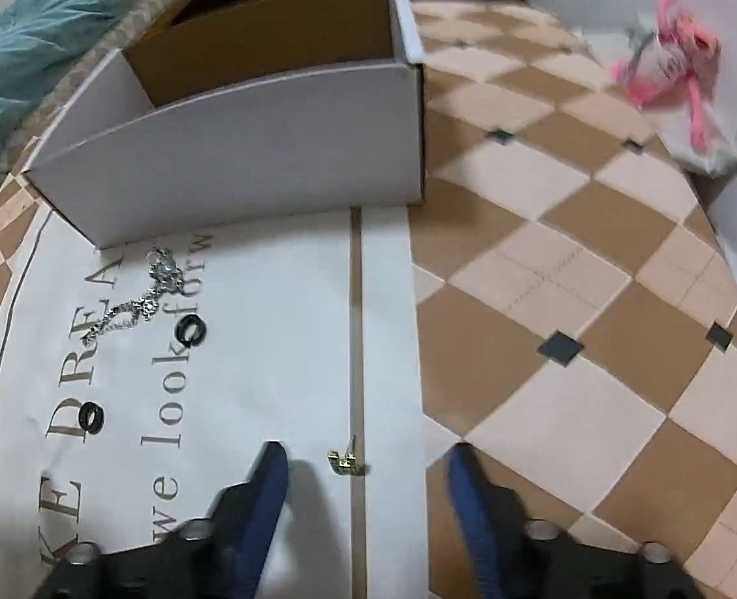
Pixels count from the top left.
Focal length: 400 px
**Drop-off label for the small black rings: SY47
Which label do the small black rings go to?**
The small black rings go to SY47.

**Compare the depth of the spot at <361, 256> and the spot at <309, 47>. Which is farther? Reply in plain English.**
I'd go with the spot at <309, 47>.

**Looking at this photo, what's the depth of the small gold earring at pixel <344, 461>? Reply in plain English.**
That's 0.126 metres.

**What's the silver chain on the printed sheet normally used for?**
It's normally worn as jewellery.

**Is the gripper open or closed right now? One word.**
Open

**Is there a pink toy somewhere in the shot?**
Yes, at top right.

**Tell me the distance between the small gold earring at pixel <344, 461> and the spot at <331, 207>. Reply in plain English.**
Roughly 0.108 metres.

